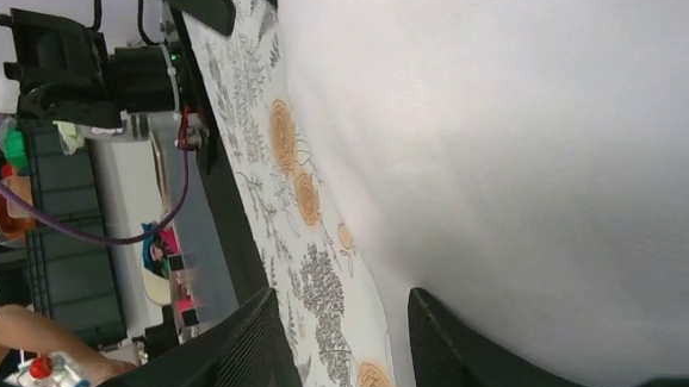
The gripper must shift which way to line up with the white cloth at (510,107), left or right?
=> Right
